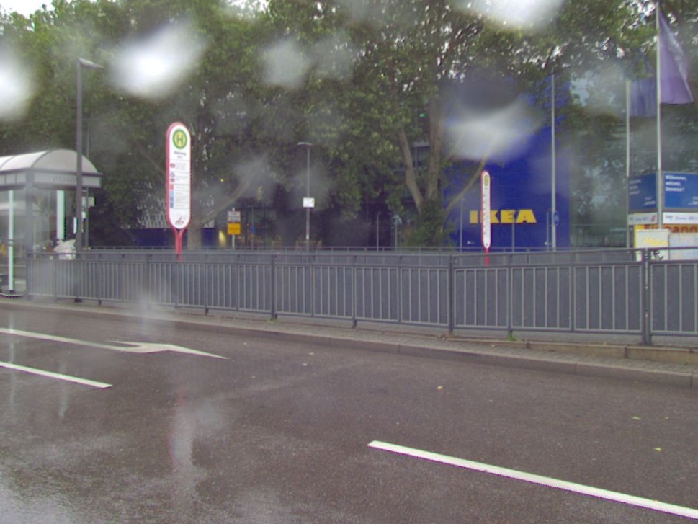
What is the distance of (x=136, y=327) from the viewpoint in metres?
11.1

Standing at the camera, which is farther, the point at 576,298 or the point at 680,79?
the point at 680,79

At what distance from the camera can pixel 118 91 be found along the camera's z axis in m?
39.1

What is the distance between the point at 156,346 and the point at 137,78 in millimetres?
32174

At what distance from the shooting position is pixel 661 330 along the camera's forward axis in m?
7.48

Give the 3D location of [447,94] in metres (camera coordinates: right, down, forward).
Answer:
(5.18, -8.71, 38.49)

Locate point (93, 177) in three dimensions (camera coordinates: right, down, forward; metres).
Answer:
(-5.70, -1.81, 15.50)

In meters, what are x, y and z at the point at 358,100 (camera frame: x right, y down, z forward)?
(0.36, -6.90, 31.39)

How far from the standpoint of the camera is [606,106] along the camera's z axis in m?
38.0

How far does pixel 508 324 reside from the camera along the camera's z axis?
8.31 m

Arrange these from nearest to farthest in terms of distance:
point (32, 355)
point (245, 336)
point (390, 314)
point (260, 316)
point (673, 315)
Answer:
point (673, 315), point (390, 314), point (245, 336), point (260, 316), point (32, 355)

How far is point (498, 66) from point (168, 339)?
2065cm

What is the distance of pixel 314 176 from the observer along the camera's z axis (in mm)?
43825

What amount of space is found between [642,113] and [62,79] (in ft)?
95.6

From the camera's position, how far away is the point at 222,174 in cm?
4262

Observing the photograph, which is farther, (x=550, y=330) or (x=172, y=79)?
(x=172, y=79)

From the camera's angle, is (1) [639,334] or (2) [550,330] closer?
(1) [639,334]

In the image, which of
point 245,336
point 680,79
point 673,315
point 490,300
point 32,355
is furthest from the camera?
point 680,79

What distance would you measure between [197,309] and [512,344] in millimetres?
5212

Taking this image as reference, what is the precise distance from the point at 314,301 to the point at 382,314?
1.03m

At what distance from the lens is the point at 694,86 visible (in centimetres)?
3478

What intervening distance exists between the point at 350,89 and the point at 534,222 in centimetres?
3140

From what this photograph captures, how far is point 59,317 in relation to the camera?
12440 mm
